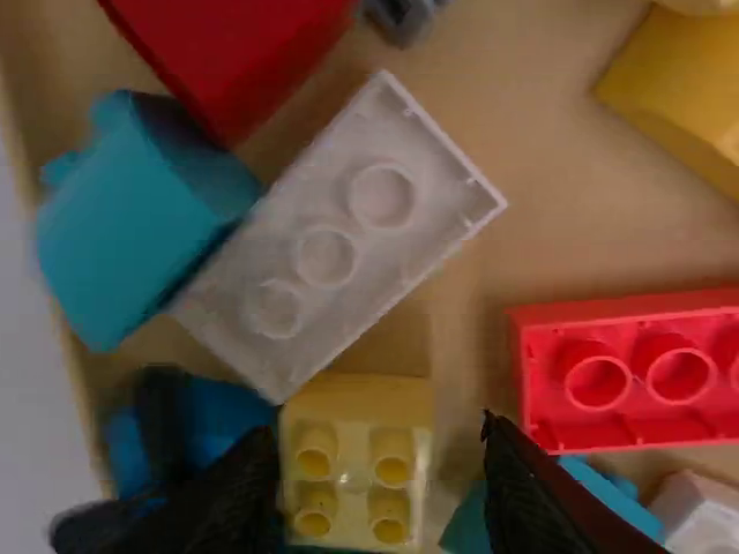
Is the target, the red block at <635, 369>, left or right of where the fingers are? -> right
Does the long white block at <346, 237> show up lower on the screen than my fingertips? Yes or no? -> No
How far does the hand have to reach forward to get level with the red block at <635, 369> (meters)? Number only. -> 0.005
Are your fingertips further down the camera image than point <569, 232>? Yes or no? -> Yes
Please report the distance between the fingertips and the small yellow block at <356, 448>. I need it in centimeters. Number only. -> 0.9
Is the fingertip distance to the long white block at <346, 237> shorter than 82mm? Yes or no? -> Yes
